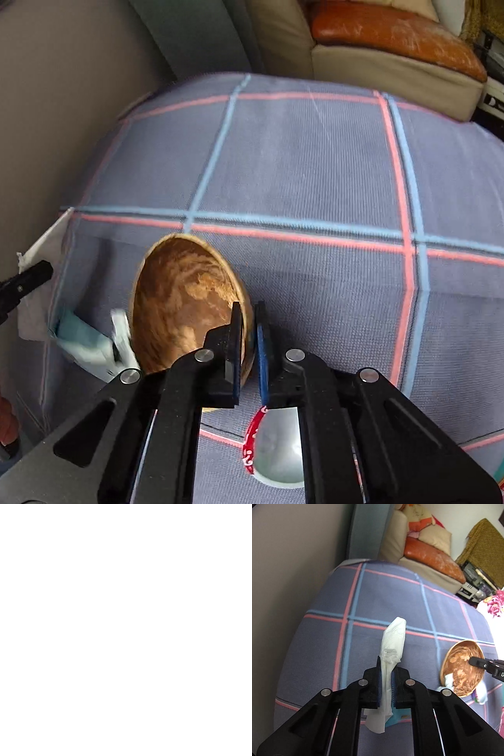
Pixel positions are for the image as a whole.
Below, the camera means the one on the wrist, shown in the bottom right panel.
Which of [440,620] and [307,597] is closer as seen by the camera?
[440,620]

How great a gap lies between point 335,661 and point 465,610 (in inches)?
15.94

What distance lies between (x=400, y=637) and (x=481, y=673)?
20.7cm

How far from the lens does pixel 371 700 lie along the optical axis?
0.07 m

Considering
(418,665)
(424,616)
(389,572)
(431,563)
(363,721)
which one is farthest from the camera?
(431,563)

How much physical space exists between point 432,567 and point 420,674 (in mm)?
878

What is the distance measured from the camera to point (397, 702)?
64 mm

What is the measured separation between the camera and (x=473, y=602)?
1.22 m

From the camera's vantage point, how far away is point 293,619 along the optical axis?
29.0 centimetres

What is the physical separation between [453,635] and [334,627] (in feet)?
0.84

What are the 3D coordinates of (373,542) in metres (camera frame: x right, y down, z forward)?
(-0.034, -0.468, 0.515)

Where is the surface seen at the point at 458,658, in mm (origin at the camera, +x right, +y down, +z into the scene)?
(163, 59, 198)

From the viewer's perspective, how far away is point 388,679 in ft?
0.32

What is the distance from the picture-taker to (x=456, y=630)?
25.6 centimetres

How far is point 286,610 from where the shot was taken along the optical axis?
9.42 inches

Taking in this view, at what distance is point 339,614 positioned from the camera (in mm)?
199

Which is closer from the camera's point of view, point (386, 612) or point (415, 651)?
point (415, 651)
